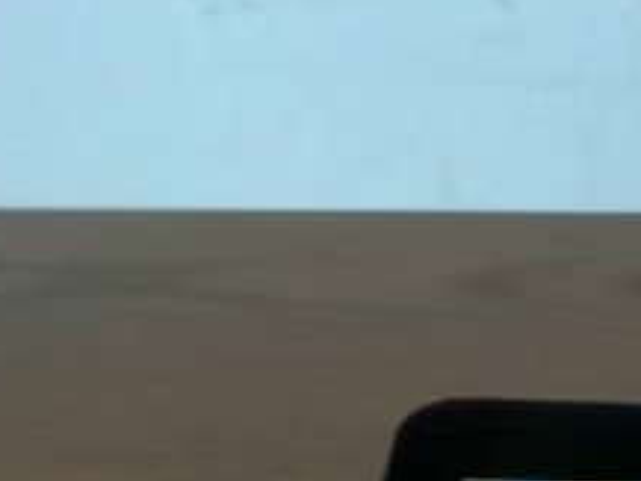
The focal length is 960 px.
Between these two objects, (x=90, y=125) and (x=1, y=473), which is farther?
(x=90, y=125)

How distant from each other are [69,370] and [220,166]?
0.186 metres

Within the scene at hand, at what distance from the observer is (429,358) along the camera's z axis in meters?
0.454

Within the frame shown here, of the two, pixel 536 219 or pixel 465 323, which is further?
pixel 536 219

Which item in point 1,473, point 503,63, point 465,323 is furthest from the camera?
point 503,63

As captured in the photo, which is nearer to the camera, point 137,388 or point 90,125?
point 137,388

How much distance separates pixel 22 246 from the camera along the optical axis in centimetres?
62.0

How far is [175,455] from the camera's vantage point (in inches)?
16.01

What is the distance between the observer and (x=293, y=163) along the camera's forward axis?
24.00 inches

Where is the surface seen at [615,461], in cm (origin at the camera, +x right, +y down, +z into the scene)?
(10.9, 8.2, 33.8)

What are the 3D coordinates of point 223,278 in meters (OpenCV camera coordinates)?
(-0.051, 0.022, 0.552)

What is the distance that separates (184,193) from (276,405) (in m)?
0.234

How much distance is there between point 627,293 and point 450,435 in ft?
0.632

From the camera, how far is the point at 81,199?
25.63 inches

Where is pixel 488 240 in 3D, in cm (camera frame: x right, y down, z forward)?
(10.0, 0.0, 56.5)

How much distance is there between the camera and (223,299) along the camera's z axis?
0.530 m

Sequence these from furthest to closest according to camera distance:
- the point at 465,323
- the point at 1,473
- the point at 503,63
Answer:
1. the point at 503,63
2. the point at 465,323
3. the point at 1,473

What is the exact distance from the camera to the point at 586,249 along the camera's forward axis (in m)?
0.544

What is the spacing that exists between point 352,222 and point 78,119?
0.172 meters

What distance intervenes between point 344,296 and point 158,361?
0.333 ft

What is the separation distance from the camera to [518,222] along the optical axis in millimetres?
583

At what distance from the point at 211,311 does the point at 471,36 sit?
0.689 ft

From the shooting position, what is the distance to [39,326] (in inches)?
20.59
